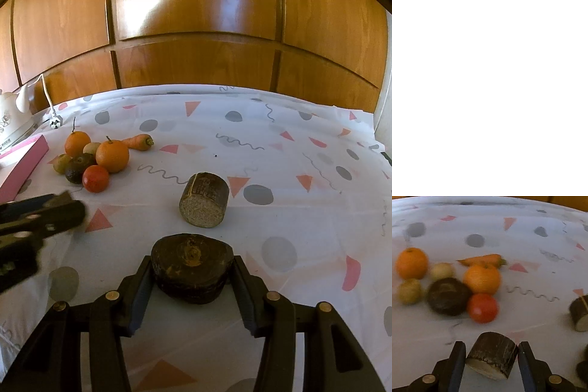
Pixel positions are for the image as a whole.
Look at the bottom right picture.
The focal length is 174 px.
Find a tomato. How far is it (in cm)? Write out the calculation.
Location: (482, 308)
Endpoints: (467, 307), (498, 310)
Size in pixels = √((498 − 467)² + (310 − 307)²) = 31 px
Physical size ≈ 2.9 cm
Distance = focal length × physical size ÷ size in pixels = 174 × 2.9 ÷ 31 = 16.3 cm
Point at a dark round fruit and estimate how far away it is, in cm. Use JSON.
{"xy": [447, 295], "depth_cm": 15.8}
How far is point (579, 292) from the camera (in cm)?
22.2
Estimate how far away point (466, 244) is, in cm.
25.5
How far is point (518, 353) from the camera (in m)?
0.115
